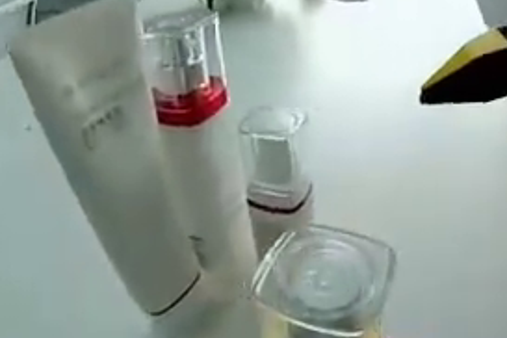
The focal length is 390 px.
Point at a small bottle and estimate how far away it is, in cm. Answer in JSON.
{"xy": [277, 181], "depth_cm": 18.3}
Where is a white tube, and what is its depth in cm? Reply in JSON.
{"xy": [78, 69], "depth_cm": 12.3}
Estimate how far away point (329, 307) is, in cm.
7.8
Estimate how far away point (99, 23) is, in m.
0.13
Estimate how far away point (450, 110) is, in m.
0.45
